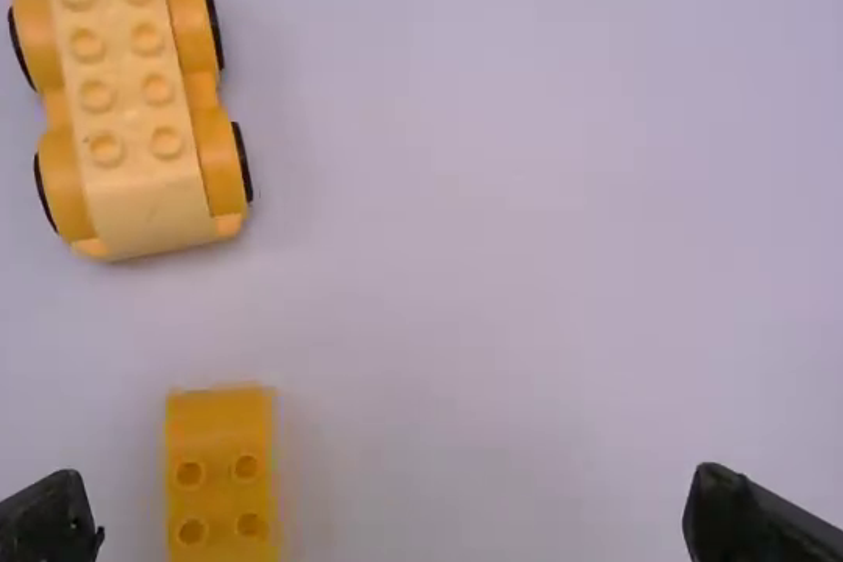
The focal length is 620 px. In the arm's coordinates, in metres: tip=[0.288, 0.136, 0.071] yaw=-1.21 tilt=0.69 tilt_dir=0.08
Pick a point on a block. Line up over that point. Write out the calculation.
Block: pixel (222, 489)
Going straight down, the gripper lands at: (315, 454)
Offset right in the image ≈ -0.029 m
Offset up in the image ≈ -0.008 m
Image right, in the arm's axes = (cos(yaw), sin(yaw)) = (cos(-1.21), sin(-1.21)) = (0.353, -0.936)
Image up, in the arm's axes = (-sin(yaw), cos(yaw)) = (0.936, 0.353)
Move = offset right × image right + offset up × image up = -0.029 × (0.353, -0.936) + (-0.008) × (0.936, 0.353) = (-0.018, 0.024) m
Target = tip + move = (0.288, 0.136) + (-0.018, 0.024) = (0.270, 0.160) m
Length of the move = √((-0.018)² + 0.024²) = 0.030 m
Lined up to begin with (within 0.02 m)? 0.030 ≥ 0.02, so no
